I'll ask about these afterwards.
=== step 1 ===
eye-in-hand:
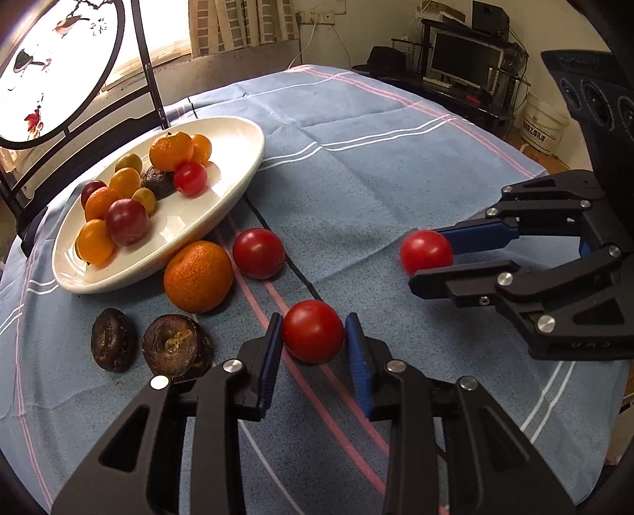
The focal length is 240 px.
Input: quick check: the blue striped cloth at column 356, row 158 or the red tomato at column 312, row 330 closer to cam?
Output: The red tomato.
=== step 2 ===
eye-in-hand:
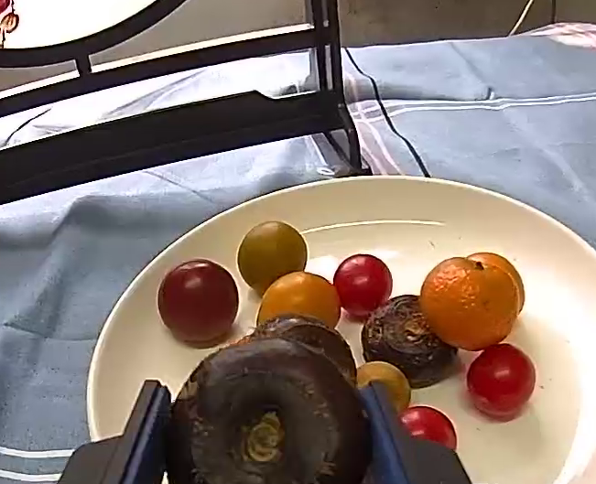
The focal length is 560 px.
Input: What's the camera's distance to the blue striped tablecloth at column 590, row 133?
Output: Roughly 17.2 inches.
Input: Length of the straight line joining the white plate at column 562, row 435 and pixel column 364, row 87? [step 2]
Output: Roughly 15.1 inches.
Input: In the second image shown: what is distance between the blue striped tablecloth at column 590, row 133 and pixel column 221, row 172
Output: Roughly 12.5 inches.
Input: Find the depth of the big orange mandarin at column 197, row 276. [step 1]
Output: Roughly 4.6 inches.
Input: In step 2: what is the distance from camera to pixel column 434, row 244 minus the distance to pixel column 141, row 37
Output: Roughly -26.9 inches.
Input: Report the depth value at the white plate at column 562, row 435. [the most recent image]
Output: Roughly 8.3 inches.
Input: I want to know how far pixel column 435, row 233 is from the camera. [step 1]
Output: Roughly 4.5 inches.
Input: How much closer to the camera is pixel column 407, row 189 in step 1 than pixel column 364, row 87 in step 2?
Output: 12.5 inches.
